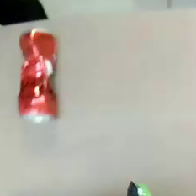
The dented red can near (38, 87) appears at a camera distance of 415 millimeters.
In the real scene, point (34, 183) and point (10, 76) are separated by 170 millimeters, point to point.
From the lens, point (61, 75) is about 461 millimeters away.
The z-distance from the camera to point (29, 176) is 430 millimeters.
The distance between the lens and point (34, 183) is 428 millimeters.
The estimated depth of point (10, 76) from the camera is 467 millimeters.
